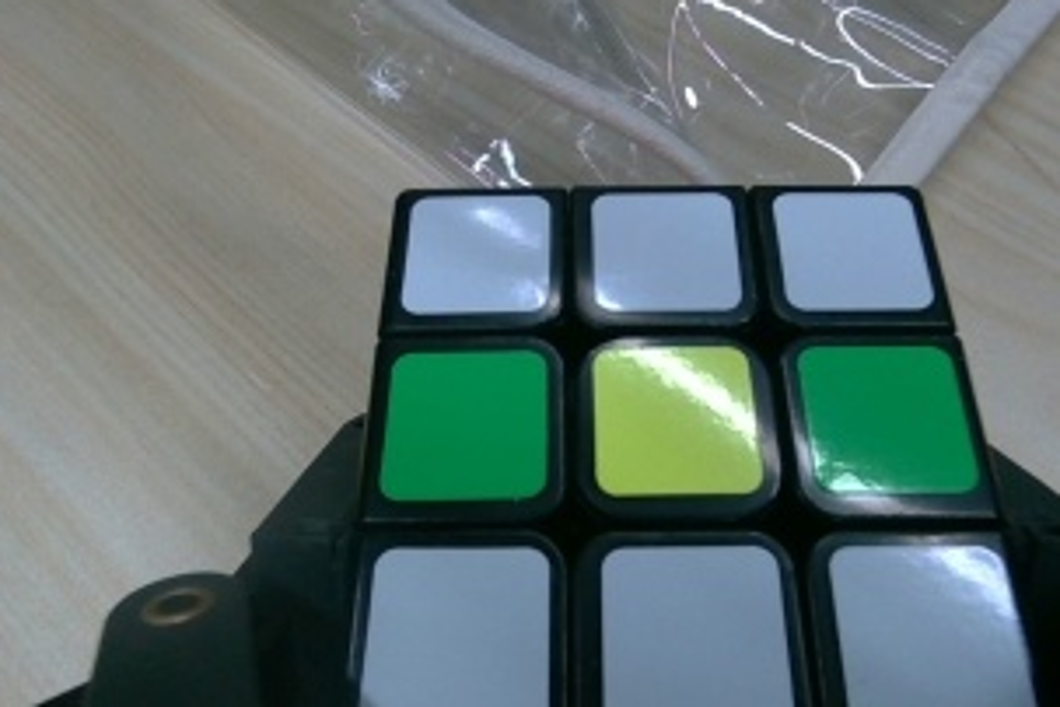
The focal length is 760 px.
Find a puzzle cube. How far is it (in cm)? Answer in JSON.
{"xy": [680, 491], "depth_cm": 7.2}
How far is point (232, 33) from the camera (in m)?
0.186
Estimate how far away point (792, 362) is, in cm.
7.8
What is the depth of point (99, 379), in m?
0.149
